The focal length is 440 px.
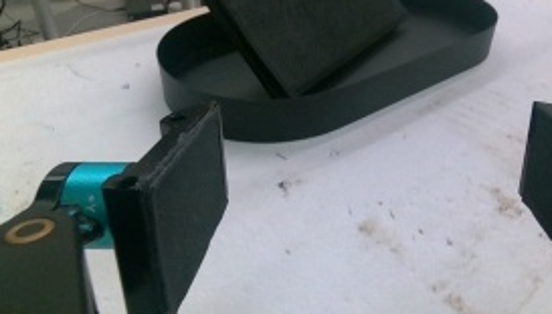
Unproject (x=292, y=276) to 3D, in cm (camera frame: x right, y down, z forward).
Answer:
(0.8, 5.1, 19.2)

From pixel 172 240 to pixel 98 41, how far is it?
357 mm

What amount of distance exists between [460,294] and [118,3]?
240.4cm

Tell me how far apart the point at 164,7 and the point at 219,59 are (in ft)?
6.32

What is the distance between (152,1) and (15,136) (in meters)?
2.06

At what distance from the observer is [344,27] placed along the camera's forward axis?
332 mm

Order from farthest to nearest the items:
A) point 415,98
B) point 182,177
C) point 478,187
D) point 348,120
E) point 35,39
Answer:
point 35,39, point 415,98, point 348,120, point 478,187, point 182,177

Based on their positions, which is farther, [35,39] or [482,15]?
[35,39]

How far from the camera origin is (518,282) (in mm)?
180

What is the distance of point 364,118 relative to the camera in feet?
0.93

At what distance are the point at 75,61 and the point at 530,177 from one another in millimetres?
350

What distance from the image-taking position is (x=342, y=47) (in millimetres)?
327

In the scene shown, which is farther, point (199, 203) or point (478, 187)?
point (478, 187)

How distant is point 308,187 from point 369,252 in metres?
0.05

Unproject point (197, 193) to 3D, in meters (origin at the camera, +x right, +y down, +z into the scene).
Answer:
(-0.015, 0.007, 0.089)

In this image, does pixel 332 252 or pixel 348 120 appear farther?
pixel 348 120

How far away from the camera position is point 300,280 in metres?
0.19

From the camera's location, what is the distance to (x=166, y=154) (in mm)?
81

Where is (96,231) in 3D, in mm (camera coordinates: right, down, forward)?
(-30, 12, 79)

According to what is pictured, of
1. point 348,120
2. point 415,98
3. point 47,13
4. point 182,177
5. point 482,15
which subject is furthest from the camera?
point 47,13

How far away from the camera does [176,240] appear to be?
8.0 centimetres

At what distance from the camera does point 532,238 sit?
19.8 centimetres

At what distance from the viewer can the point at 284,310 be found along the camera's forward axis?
0.18 metres
